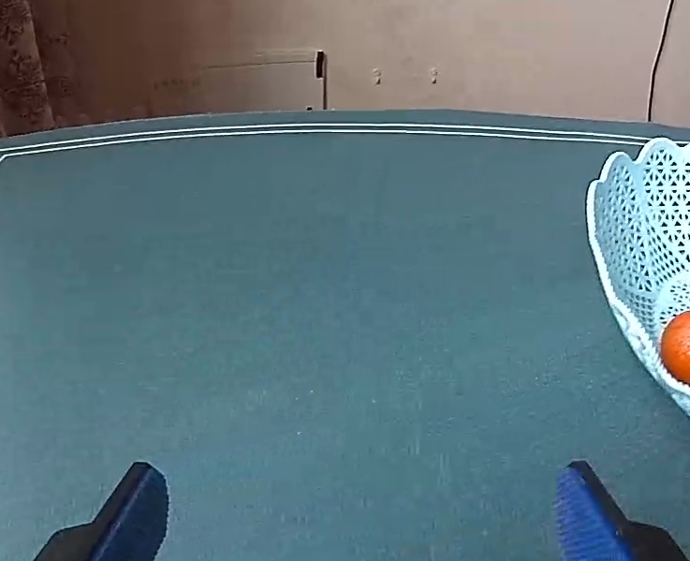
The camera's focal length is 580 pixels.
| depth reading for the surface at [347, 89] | 1378 millimeters. |
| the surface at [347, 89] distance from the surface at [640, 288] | 1207 millimeters. |
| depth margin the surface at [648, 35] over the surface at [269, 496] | 1119 millimeters. |
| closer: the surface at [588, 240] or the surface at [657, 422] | The surface at [657, 422]. |
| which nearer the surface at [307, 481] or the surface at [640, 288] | The surface at [307, 481]. |
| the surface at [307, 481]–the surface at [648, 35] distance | 1593 millimeters. |
